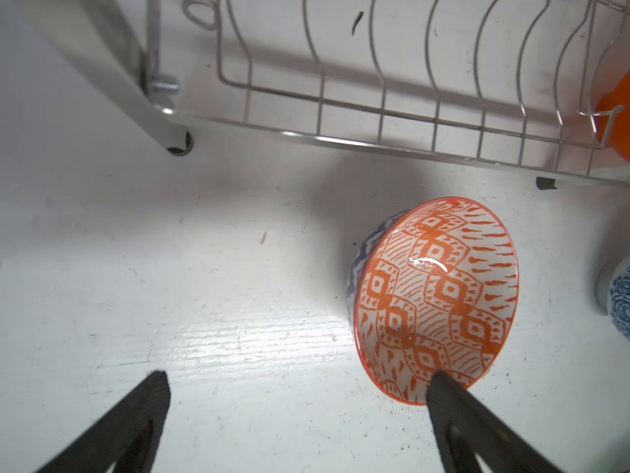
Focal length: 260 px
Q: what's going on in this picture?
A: a patterned orange and white bowl sits on a scuffed white surface next to a metal wire rack, with dark gripper fingers at the bottom edge.
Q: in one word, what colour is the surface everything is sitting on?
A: white
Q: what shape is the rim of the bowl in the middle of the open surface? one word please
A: round
Q: Tell me how far it is between the spot at (439, 286) and the orange-red patterned bowl at (435, 298). Roughly is fine.
A: Roughly 1 cm in a straight line.
Q: What's the distance from my viewpoint to the orange-red patterned bowl at (435, 298)? Roughly is fine.
A: It's 21 cm away.
Q: is the spot at (520, 415) closer than 10 cm to the camera
A: no
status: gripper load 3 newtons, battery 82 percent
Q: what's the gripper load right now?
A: 3 newtons
